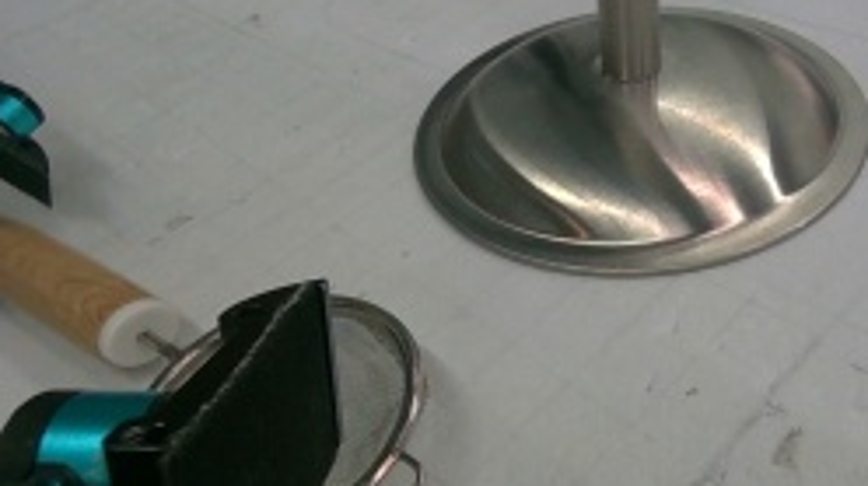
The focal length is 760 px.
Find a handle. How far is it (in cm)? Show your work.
Location: (33, 270)
Edges: (29, 310), (68, 244)
Size in the image = √((68 − 29)² + (310 − 244)²) = 77 px
Actual size ≈ 2.1 cm
Depth = focal length × actual size ÷ size in the image = 760 × 2.1 ÷ 77 = 20.7 cm
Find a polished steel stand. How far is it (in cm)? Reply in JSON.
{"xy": [645, 138], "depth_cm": 23.0}
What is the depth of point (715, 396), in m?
0.172
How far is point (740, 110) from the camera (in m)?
0.233
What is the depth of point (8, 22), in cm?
38.4
